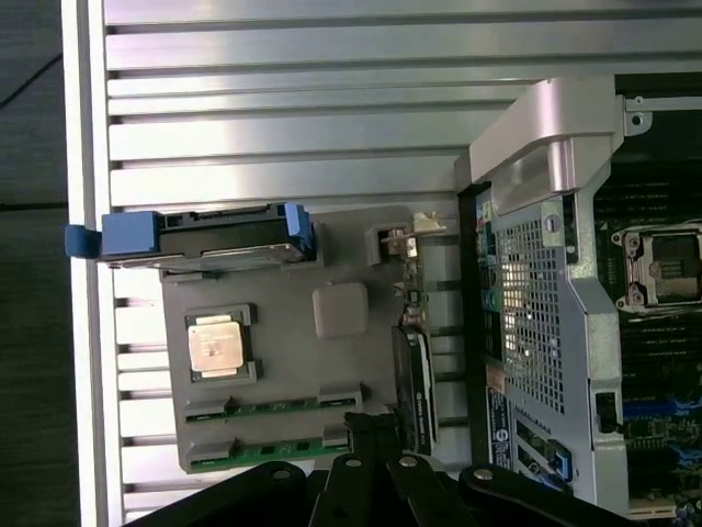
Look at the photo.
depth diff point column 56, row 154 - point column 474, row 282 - 0.86 m
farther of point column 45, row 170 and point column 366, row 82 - point column 45, row 170
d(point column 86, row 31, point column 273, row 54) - 0.17 m
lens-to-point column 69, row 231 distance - 0.21 m
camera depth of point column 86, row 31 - 0.38 m
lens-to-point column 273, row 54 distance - 0.38 m
